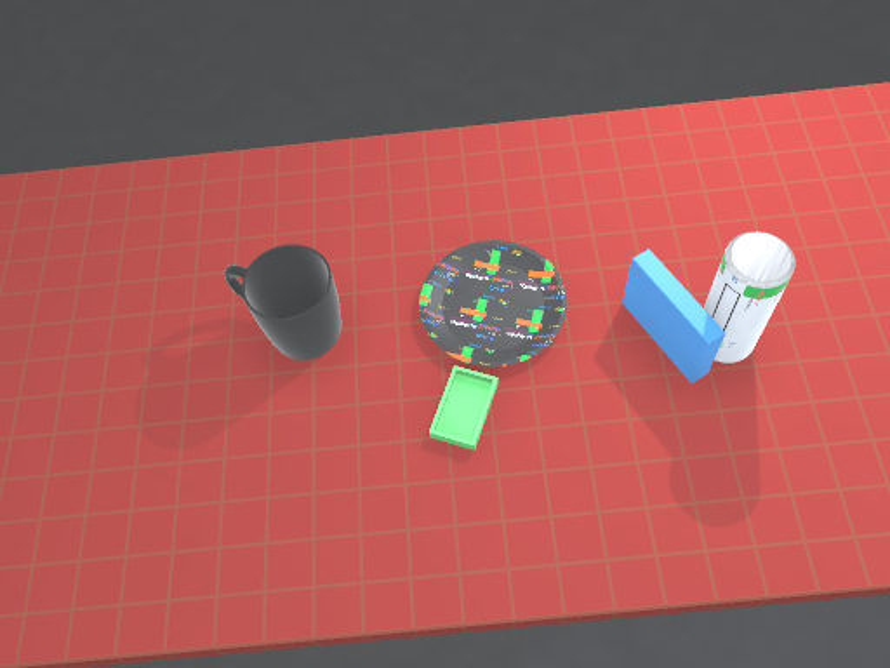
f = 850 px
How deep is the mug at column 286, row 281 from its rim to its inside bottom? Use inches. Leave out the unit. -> 3.2
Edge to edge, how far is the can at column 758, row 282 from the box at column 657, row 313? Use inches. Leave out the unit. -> 0.3
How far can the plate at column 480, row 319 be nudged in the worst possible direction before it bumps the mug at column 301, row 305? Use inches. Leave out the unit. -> 2.9
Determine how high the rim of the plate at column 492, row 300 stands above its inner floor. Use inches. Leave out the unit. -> 0.3
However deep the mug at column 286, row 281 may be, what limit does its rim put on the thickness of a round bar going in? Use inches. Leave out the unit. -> 2.9
